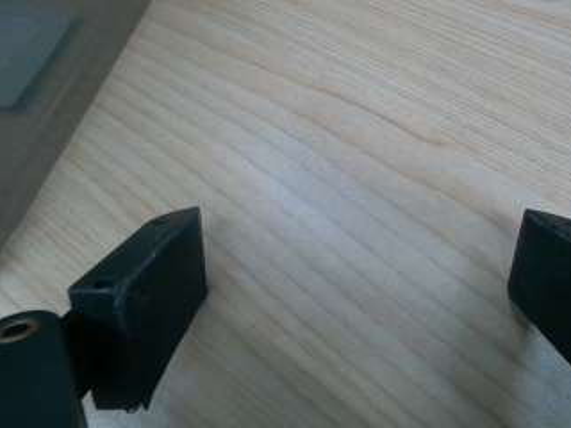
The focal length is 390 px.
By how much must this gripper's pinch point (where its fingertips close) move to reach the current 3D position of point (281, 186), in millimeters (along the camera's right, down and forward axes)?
(-20, -15, 5)

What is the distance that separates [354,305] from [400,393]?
0.89 inches

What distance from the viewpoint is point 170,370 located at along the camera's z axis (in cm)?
9.5

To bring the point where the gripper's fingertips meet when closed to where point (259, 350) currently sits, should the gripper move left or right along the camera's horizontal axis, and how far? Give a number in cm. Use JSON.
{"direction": "left", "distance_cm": 2.5}

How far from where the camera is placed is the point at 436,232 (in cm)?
10.5

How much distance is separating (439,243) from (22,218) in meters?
0.119

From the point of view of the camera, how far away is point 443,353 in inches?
3.57

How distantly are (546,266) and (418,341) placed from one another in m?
0.034

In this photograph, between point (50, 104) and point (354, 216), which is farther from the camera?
point (50, 104)

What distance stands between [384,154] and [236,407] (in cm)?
8.1

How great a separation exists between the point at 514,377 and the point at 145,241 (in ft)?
0.287

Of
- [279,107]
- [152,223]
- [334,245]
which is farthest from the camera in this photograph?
[279,107]

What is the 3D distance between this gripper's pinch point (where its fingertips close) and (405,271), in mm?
19

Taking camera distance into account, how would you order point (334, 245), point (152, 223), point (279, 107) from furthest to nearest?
point (279, 107) → point (334, 245) → point (152, 223)

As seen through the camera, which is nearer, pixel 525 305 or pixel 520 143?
pixel 525 305

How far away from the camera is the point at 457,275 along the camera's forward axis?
99 millimetres

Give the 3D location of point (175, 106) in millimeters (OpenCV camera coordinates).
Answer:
(-37, -37, 135)

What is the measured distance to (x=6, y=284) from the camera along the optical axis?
0.109 metres

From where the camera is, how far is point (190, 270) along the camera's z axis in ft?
0.274

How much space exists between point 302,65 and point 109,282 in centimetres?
10.6

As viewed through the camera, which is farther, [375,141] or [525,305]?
[375,141]

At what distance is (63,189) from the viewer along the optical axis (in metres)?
0.122

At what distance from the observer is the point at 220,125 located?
0.129m

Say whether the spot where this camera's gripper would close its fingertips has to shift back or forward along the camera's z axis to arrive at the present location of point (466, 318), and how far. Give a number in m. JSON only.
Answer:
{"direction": "back", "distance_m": 0.017}

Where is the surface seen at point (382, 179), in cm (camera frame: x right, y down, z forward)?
(2.9, -1.0, 11.5)

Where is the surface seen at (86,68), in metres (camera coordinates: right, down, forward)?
(-0.071, -0.052, 0.145)

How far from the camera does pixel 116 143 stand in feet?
0.423
